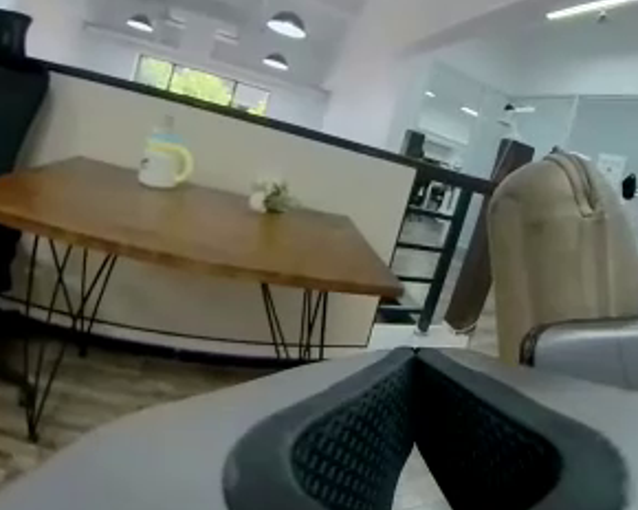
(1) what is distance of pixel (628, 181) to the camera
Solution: Around 2.10 meters.
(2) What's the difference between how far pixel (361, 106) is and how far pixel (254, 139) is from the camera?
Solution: Around 3.01 meters.
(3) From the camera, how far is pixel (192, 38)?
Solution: Around 5.58 meters.
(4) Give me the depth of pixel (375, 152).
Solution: Around 1.26 meters.
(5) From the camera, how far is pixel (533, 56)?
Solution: Around 3.04 meters.
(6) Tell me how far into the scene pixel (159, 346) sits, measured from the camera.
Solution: Around 1.36 meters.
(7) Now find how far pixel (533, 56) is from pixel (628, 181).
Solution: Around 2.12 meters.
